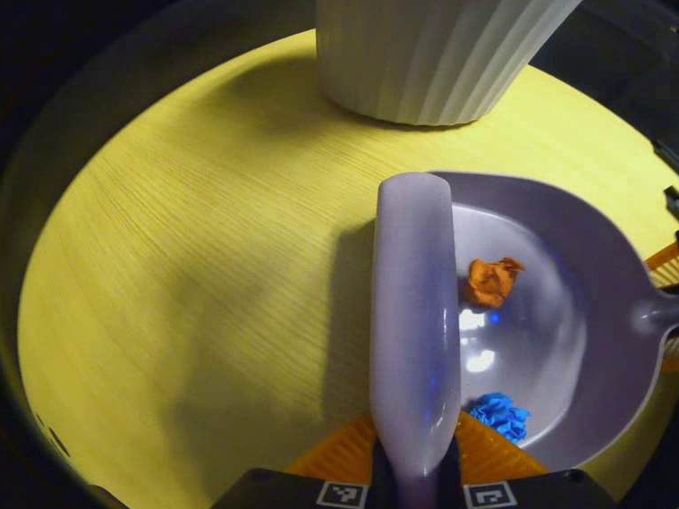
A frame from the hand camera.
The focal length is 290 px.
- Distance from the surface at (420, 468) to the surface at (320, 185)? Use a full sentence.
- The distance separating the surface at (320, 185) and the surface at (420, 468) is roughly 18.2 centimetres.
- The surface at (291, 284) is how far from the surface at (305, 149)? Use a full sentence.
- As the crow flies, the surface at (305, 149) to the surface at (291, 284) is 11.0 centimetres.
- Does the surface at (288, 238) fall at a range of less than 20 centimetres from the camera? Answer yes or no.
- Yes.
